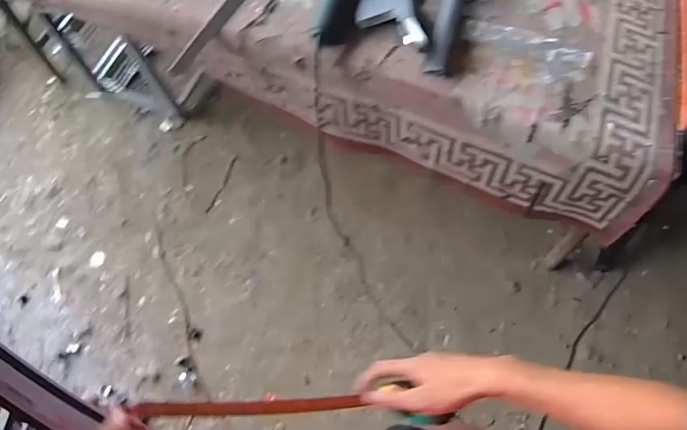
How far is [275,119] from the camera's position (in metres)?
1.78

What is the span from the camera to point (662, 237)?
1.41 meters

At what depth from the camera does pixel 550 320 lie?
1.37 meters

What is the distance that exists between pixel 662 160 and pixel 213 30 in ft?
3.15

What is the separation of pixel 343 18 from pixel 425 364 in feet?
2.32

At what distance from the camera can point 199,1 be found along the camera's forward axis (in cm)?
102.9

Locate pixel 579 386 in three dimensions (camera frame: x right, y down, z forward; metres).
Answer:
(0.212, 0.162, 0.391)

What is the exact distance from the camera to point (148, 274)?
1.57m

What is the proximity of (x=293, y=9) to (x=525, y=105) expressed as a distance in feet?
1.77

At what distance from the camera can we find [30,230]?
1.70 meters

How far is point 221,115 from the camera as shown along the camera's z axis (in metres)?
1.80

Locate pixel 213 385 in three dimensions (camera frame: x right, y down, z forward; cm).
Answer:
(-40.2, 52.5, 139.9)

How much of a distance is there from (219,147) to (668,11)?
150.6cm

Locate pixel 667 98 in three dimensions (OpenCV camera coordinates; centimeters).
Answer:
(65.5, -22.7, 81.1)

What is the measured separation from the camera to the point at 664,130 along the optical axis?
0.78m

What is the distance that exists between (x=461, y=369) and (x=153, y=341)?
1.28 metres

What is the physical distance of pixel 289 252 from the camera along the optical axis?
157.7 cm

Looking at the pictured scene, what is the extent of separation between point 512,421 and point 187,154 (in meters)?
1.42
